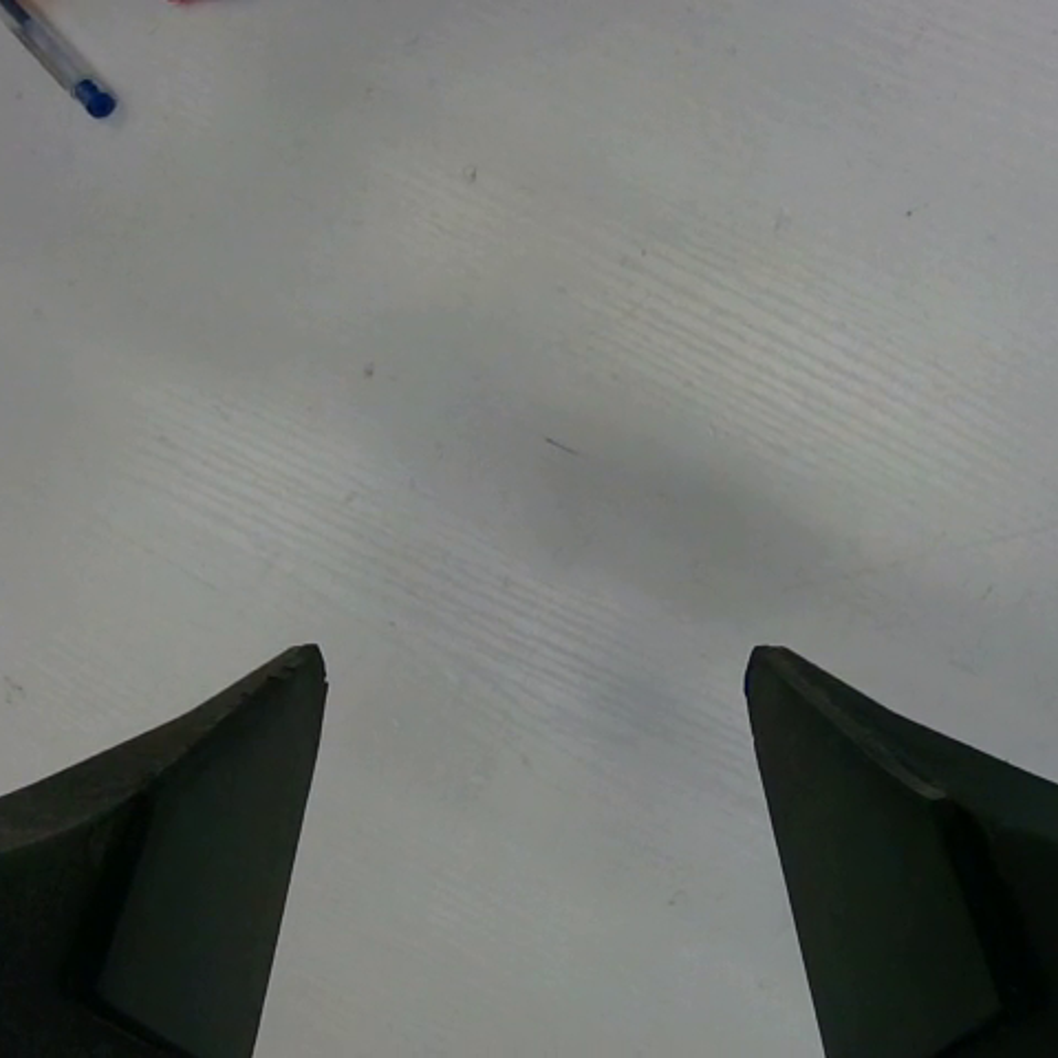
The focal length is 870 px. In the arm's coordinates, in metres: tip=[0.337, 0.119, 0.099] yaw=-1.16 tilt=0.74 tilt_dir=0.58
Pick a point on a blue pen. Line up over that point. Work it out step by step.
Blue pen: pixel (36, 34)
Spot straight below the gripper: (594, 570)
Error right in the image ≈ -0.168 m
Error up in the image ≈ 0.164 m
Image right, in the arm's axes = (cos(yaw), sin(yaw)) = (cos(-1.16), sin(-1.16)) = (0.399, -0.917)
Image up, in the arm's axes = (-sin(yaw), cos(yaw)) = (0.917, 0.399)
Move = error right × image right + error up × image up = -0.168 × (0.399, -0.917) + 0.164 × (0.917, 0.399) = (0.083, 0.219) m
Target = tip + move = (0.337, 0.119) + (0.083, 0.219) = (0.420, 0.338) m
Distance to move = √(0.083² + 0.219²) = 0.234 m
Lined up already (within 0.02 m)? 0.234 ≥ 0.02, so no
